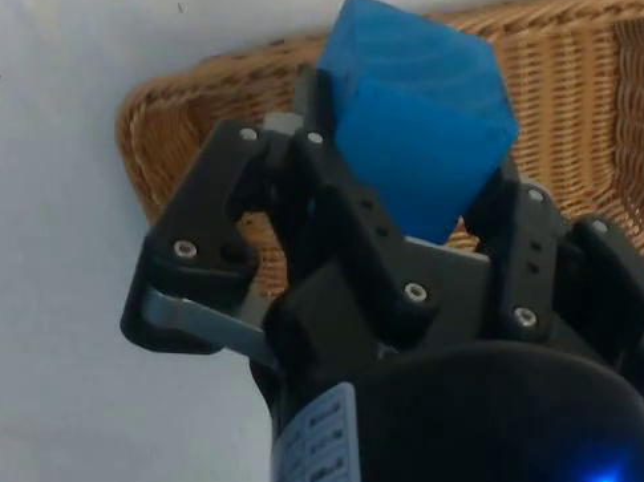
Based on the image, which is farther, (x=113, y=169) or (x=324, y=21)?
(x=113, y=169)

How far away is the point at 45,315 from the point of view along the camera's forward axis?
22.50 inches

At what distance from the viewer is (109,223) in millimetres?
521

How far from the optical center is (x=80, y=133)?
47.6 cm

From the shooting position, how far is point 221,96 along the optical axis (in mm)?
446

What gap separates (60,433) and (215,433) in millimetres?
127

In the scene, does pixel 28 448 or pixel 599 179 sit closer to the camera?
pixel 599 179

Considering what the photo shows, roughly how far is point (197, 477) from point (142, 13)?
16.92 inches

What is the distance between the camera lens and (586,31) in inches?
17.25

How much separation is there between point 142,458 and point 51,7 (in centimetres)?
40.5

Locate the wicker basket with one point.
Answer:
(614, 81)

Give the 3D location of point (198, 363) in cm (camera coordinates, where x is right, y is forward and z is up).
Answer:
(-9.4, 61.1, -9.3)

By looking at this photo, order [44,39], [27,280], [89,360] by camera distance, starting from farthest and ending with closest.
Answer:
[89,360] > [27,280] > [44,39]

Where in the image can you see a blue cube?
[414, 121]

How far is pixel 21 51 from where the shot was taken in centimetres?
44.1

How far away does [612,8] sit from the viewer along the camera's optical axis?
1.233ft

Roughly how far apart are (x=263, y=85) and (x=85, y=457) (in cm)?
39.7

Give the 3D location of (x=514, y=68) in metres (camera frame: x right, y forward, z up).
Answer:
(0.106, 0.451, 0.095)

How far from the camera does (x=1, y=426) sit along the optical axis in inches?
25.59
